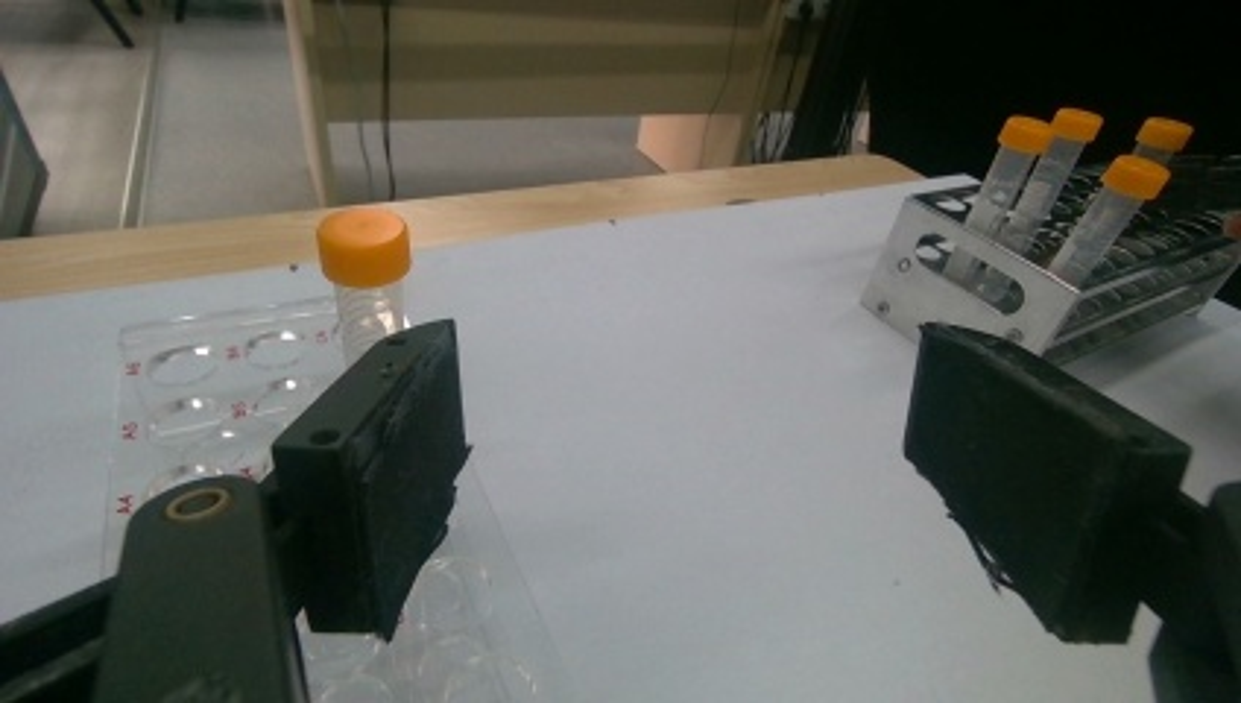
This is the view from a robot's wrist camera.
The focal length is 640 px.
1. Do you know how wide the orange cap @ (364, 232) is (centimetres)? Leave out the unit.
2.0
